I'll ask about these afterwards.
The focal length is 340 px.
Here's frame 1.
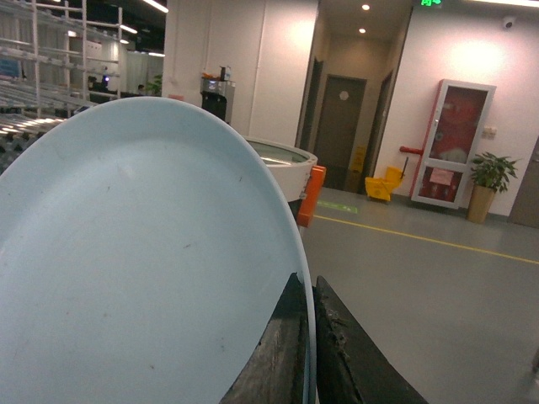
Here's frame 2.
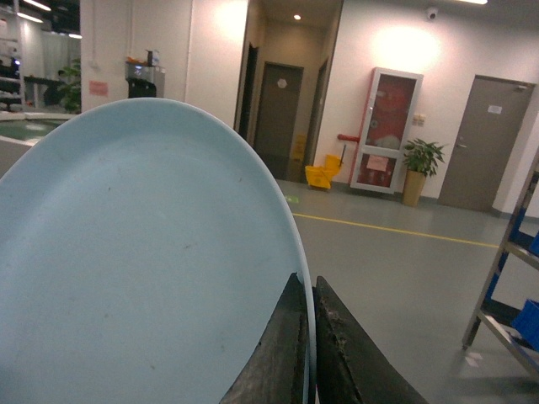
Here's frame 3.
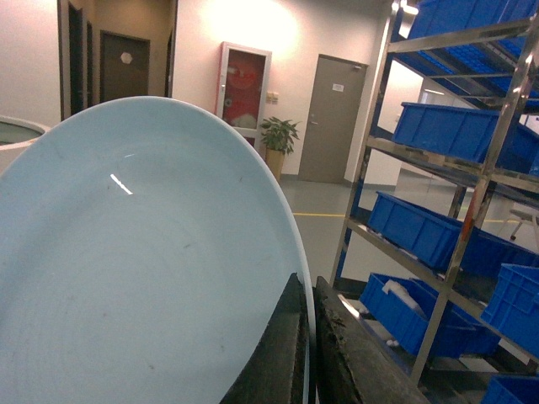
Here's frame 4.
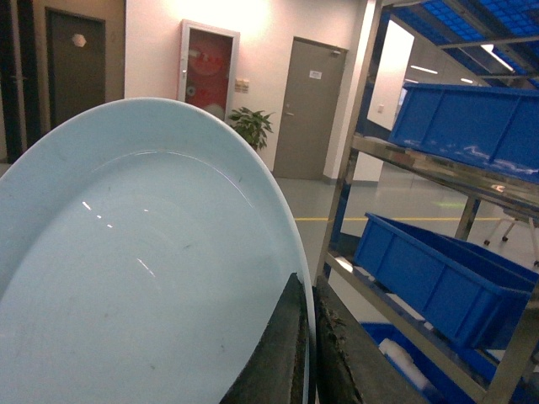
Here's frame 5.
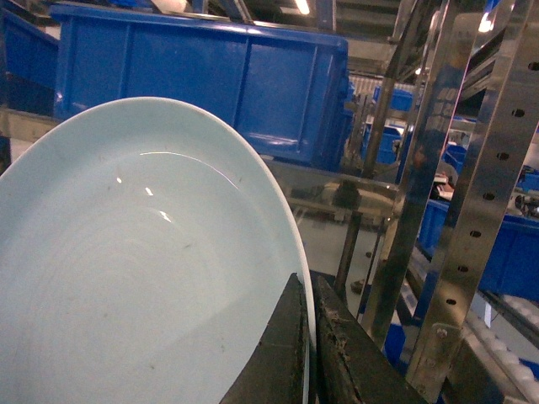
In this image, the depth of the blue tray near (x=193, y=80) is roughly 50.5 cm.
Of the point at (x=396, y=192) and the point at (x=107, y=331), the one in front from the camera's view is the point at (x=107, y=331).
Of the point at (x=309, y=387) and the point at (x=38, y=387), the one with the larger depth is the point at (x=38, y=387).
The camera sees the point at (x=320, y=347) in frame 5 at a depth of 8.0 cm.
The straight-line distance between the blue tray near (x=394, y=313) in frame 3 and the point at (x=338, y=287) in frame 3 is 38.6 cm.
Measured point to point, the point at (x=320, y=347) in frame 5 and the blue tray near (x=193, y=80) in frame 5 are 49.9 cm apart.
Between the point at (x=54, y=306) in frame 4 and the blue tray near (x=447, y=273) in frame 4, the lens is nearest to the point at (x=54, y=306) in frame 4.
